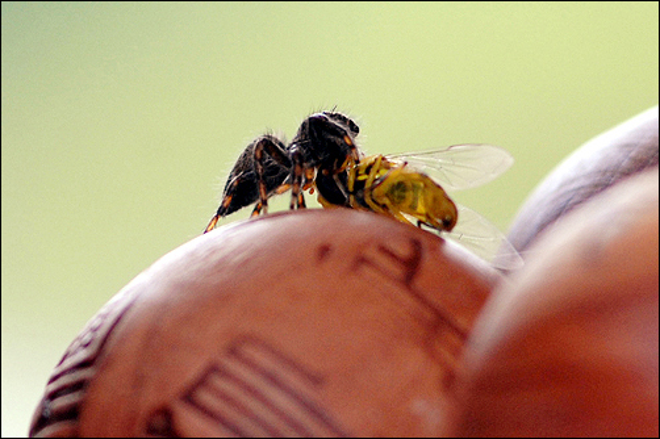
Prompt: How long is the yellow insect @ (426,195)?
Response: ~1.0 centimeters

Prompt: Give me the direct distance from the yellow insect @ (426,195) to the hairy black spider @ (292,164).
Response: ~0.7 centimeters

